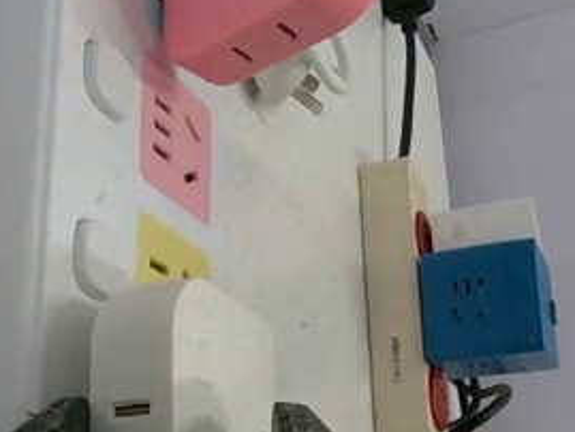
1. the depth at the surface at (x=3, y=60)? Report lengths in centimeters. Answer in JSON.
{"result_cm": 17.6}
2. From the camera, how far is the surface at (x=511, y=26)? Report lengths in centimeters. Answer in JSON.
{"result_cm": 88.2}
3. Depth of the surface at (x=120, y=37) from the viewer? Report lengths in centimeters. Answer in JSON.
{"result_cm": 19.5}
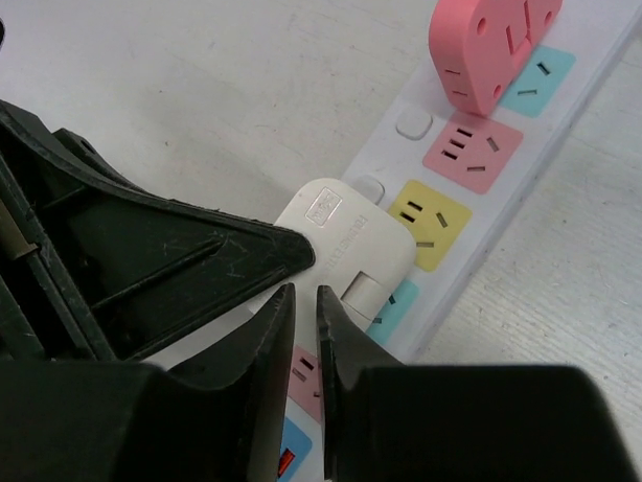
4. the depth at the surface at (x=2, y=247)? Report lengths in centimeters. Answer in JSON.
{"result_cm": 13.4}
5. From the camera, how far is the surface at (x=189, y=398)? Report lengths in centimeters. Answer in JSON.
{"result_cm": 4.3}
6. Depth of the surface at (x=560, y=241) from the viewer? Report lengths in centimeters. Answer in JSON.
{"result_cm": 19.4}
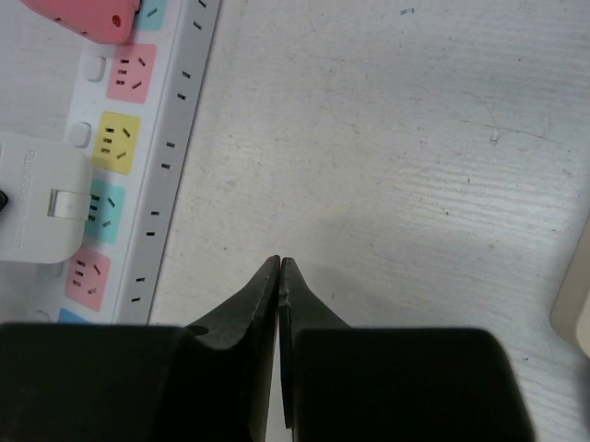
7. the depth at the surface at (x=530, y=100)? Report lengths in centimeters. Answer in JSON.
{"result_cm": 15.6}
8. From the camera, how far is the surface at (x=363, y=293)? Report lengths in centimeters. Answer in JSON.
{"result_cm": 18.2}
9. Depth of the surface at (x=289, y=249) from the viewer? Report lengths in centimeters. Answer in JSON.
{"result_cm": 19.9}
